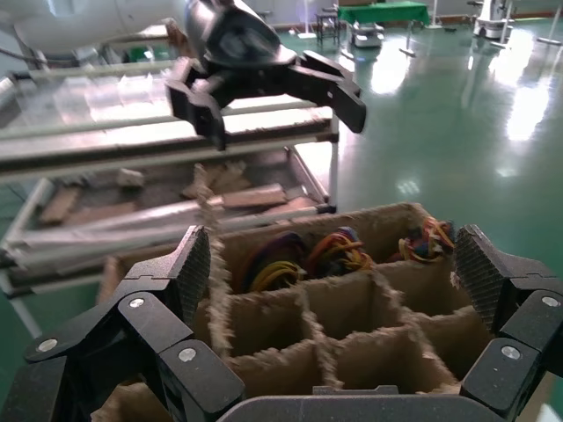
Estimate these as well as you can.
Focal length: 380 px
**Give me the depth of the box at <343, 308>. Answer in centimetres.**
44.8 centimetres

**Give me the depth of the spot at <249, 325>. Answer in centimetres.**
43.1 centimetres

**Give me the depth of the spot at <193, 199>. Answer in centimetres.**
162.1 centimetres

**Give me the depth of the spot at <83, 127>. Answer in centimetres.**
105.5 centimetres

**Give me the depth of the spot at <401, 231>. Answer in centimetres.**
52.6 centimetres

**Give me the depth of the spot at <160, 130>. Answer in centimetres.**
115.9 centimetres

